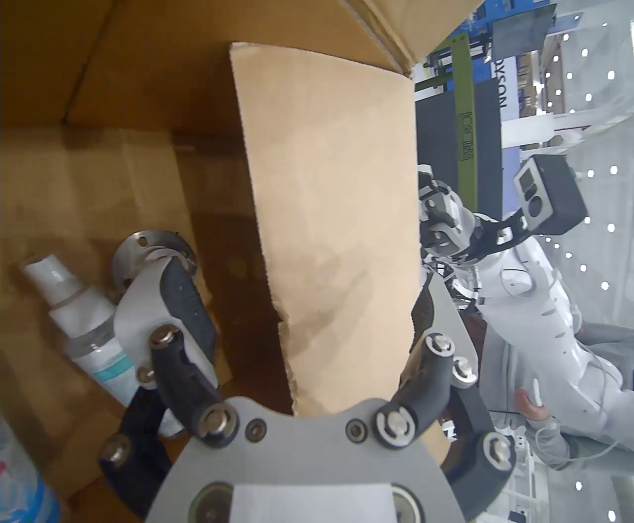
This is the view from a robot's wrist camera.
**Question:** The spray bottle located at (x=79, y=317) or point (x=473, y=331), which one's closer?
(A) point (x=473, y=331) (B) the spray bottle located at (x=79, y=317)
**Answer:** (B)

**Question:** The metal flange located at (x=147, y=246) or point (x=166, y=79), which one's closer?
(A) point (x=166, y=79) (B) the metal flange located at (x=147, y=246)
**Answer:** (A)

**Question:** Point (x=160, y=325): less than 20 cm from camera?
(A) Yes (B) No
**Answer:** (A)

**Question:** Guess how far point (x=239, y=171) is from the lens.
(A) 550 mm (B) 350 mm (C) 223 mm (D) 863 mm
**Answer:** (C)

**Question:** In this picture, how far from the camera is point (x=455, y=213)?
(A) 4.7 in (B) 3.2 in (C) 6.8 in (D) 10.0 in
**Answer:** (D)

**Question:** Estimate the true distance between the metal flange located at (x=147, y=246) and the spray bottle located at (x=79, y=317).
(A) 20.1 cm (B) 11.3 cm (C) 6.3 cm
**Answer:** (C)

